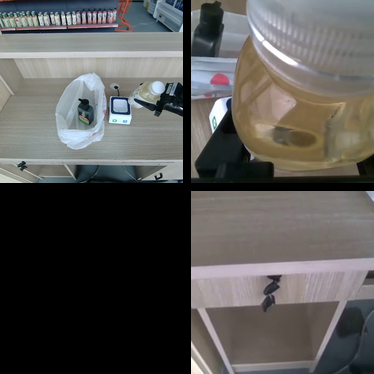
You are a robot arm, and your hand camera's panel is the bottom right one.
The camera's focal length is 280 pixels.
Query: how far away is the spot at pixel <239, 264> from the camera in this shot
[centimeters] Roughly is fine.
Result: 37
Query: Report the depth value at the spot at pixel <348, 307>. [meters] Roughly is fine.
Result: 1.14
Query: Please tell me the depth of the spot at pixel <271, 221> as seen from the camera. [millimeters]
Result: 415
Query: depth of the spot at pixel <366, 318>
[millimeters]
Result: 1119
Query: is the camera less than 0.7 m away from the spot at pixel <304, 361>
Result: No
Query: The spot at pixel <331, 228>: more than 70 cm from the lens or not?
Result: No
